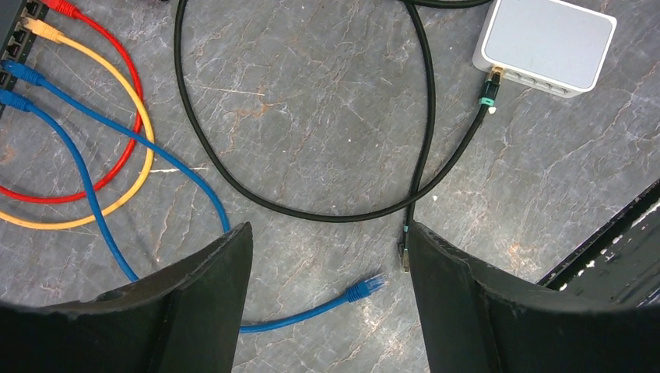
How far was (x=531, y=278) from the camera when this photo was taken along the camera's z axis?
31.5 centimetres

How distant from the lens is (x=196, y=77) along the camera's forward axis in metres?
0.323

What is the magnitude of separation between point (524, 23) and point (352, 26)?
0.494 ft

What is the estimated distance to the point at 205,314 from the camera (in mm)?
92

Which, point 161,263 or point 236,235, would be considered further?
point 161,263

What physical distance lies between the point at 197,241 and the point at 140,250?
5.8 centimetres

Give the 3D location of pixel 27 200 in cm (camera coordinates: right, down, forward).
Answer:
(-29.7, 1.2, 32.1)

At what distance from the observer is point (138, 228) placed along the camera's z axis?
12.88 inches

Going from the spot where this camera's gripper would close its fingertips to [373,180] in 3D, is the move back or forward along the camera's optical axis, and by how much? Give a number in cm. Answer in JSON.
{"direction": "forward", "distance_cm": 17.0}

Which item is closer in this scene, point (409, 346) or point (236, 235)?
point (236, 235)

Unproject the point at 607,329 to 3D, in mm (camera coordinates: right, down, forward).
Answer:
(35, 19, 44)

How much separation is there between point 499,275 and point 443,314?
0.022 metres

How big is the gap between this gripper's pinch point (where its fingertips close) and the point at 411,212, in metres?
0.176

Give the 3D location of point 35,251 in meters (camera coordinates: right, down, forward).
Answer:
(-0.298, 0.063, 0.331)

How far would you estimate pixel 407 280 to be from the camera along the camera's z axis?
319 millimetres

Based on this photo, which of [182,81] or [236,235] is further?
[182,81]

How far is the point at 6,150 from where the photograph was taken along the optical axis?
330 millimetres

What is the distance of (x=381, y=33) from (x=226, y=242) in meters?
0.273

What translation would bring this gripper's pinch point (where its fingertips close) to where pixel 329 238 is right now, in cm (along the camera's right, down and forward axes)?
(-0.4, 2.9, 17.2)

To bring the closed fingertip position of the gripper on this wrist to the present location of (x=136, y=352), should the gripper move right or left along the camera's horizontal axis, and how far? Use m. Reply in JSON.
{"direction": "left", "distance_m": 0.034}

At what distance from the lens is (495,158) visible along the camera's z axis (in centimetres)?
31.5

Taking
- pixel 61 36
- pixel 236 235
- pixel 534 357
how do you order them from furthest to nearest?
pixel 61 36, pixel 236 235, pixel 534 357

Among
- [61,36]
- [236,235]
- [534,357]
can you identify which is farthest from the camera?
[61,36]

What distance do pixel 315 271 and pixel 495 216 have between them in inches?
6.98

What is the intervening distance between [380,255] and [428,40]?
0.683ft

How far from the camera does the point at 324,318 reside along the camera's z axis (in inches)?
12.68

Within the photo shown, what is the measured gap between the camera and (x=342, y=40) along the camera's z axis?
31.8 cm
